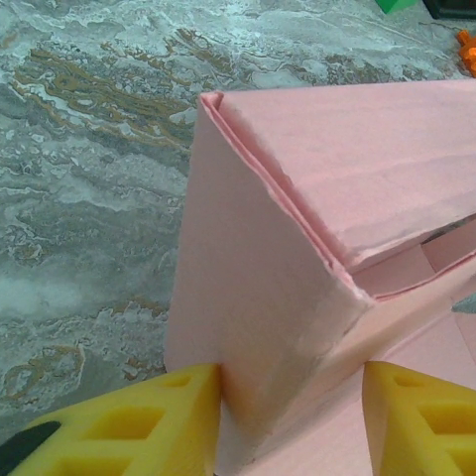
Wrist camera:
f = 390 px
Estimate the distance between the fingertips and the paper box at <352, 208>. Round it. 0.05 m
